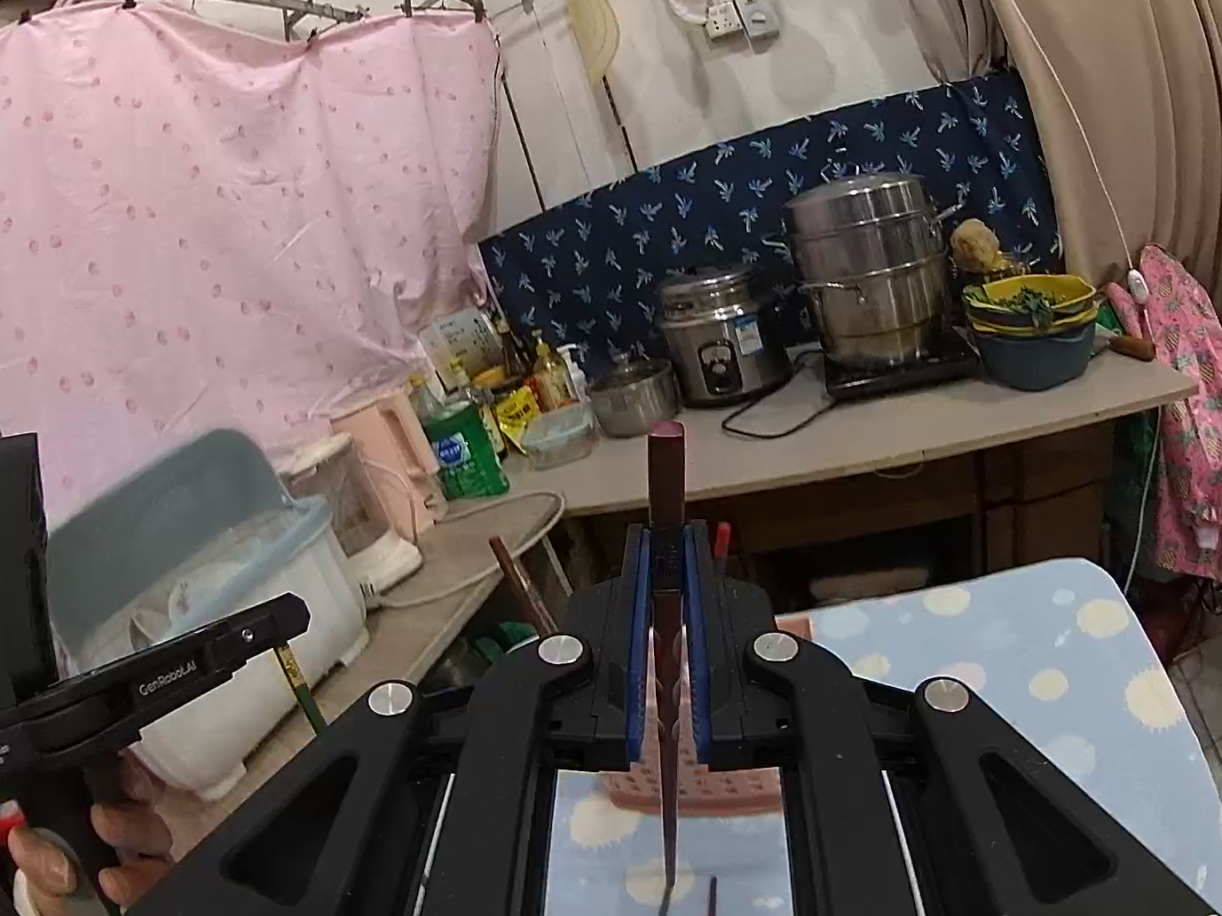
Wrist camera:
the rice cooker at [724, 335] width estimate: 19.4 centimeters
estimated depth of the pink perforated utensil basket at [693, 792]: 33.1 centimeters
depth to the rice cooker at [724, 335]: 104.4 centimeters
